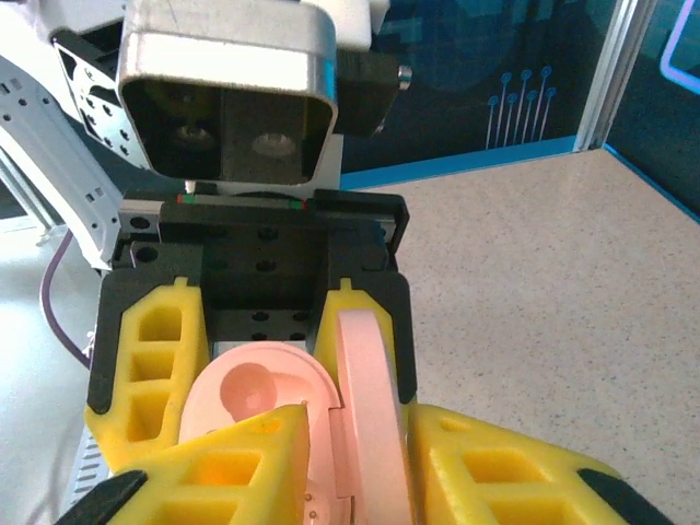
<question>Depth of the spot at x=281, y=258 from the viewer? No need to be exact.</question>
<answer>About 143 mm.</answer>
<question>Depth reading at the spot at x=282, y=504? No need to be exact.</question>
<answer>About 66 mm.</answer>
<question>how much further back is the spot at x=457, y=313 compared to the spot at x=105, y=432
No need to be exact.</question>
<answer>About 442 mm.</answer>
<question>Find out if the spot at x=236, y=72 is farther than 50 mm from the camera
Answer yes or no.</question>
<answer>Yes.</answer>
